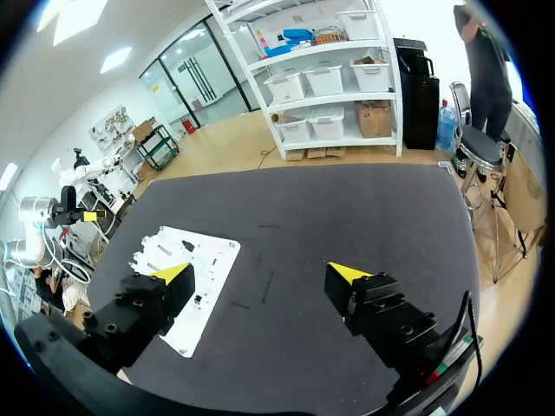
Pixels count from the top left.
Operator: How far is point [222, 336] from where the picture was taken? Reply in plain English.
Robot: Estimated at 23.7 centimeters.
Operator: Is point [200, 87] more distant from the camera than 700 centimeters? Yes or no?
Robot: No
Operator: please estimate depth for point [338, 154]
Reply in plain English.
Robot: Somewhere near 141.3 centimeters.
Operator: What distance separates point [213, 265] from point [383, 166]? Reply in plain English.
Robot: Just about 40.8 centimeters.
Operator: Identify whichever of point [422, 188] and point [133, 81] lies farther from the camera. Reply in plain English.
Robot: Point [133, 81], by depth.
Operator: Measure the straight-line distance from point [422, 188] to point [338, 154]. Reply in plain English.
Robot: Best guess: 123.6 centimeters.
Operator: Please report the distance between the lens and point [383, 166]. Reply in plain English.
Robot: Depth: 34.6 centimeters.
